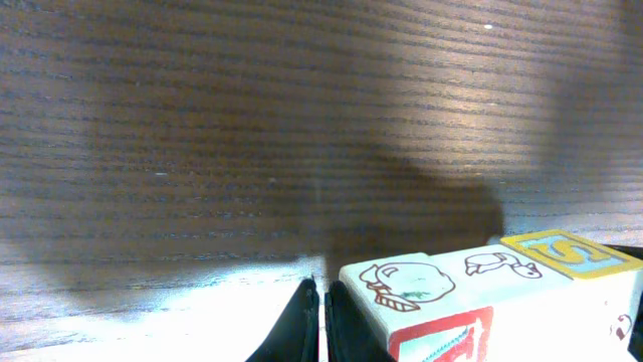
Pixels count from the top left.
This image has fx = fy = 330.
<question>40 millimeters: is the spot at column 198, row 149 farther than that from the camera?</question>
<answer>yes</answer>
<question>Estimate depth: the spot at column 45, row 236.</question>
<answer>around 84 millimeters</answer>
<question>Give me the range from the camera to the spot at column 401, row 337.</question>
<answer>around 72 millimeters</answer>
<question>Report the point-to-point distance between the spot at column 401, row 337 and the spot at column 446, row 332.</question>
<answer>around 12 millimeters</answer>
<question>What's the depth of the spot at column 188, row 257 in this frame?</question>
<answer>around 97 millimeters</answer>
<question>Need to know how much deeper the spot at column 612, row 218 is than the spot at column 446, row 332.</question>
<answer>around 81 millimeters</answer>
